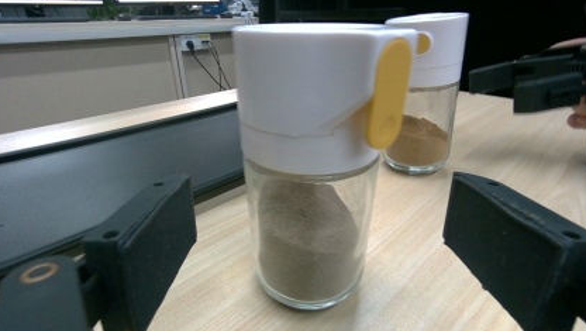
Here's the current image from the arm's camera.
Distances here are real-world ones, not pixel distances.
Can you estimate how far the spot at pixel 172,38 is from the spot at pixel 57,47? Tell me briefly. -> It's about 43.8 cm.
Can you estimate how far the spot at pixel 509,127 is from the spot at pixel 216,219? Tell me briefly. -> It's about 42.4 cm.
Can you estimate how far the spot at pixel 361,306 is from the spot at pixel 93,79? Tell me briefly. -> It's about 145.8 cm.
Give me the range from the camera to the spot at pixel 57,47. Tell me briefly. -> Depth: 113.1 cm.
depth of the spot at pixel 216,219
Tell me briefly. -> Somewhere near 24.6 cm.
Give the depth of the spot at pixel 172,38 relative to the camera. Tell me briefly. -> Its depth is about 138.5 cm.
